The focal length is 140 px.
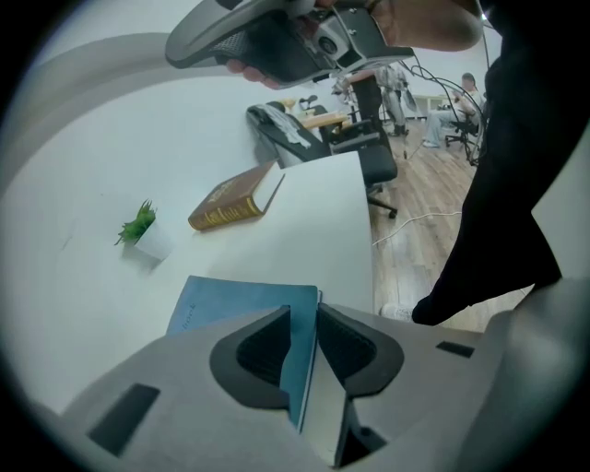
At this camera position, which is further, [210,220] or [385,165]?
[385,165]

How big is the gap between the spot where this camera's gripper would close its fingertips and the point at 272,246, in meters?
0.097

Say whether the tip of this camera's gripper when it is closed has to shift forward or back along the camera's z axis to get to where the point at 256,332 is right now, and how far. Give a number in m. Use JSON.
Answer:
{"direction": "back", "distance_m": 0.044}

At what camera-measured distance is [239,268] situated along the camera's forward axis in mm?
184

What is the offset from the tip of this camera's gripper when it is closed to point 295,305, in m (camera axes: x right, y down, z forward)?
(-0.010, 0.010, 0.008)

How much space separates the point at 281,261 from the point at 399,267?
86.4 cm

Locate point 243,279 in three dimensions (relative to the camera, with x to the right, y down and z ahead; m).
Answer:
(-0.070, 0.056, 0.169)

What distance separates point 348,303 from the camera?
10.9cm

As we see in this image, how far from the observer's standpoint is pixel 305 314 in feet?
0.374

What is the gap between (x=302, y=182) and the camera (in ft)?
0.900

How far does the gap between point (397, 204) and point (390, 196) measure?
11.8 cm

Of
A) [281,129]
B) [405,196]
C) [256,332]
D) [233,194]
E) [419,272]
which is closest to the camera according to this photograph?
[256,332]

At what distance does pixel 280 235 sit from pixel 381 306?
29.84 inches

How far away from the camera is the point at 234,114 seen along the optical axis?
0.634 metres

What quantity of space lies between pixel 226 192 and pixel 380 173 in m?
0.783

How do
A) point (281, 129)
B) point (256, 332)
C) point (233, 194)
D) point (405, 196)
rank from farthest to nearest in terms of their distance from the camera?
point (405, 196)
point (281, 129)
point (233, 194)
point (256, 332)

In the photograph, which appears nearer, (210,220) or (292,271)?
(292,271)

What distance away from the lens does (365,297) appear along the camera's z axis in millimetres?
107

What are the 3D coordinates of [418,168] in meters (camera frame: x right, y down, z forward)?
(1.413, -0.797, 1.231)

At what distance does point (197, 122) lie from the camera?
0.450 metres

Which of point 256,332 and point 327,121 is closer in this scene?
point 256,332

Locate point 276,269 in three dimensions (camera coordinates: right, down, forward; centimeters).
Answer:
(-2.6, 4.0, 16.0)

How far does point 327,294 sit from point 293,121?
3.947 feet

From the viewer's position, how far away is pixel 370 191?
1128mm

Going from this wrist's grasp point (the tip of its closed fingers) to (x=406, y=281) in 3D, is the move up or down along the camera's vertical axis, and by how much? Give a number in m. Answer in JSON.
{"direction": "down", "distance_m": 0.209}

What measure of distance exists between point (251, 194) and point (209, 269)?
5.70 inches

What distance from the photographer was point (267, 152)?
3.046ft
